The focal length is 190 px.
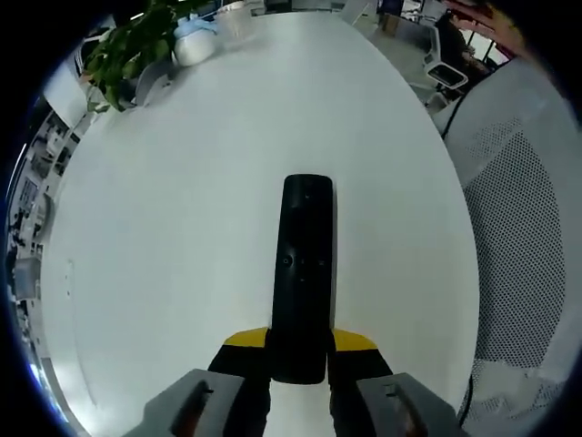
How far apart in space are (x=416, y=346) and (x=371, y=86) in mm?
320

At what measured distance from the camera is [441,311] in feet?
0.404

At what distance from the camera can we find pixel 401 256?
139 mm

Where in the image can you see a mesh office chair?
(523, 228)

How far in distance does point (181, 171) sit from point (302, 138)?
13.3cm

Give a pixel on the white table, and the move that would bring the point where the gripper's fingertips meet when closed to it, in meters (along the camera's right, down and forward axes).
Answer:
(182, 209), offset (-0.111, -0.072, 0.033)

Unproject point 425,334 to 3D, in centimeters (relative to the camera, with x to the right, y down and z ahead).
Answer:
(10.4, 8.5, 11.9)

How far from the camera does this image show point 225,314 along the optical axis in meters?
0.131

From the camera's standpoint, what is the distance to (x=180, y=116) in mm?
203

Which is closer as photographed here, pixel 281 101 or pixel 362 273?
pixel 362 273

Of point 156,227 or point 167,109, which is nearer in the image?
point 156,227

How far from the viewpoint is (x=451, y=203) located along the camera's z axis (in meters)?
0.150

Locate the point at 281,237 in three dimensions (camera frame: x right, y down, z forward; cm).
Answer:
(-1.2, 0.3, 12.4)

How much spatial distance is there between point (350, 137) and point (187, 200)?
17.3 centimetres

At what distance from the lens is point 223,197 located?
15.9 cm

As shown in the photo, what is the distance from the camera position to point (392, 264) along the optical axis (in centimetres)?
13.8

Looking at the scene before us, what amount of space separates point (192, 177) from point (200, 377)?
17.7cm

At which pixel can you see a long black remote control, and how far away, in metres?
(303, 264), 0.118 metres

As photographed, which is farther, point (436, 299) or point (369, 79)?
point (369, 79)

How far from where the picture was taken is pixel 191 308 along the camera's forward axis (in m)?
0.133
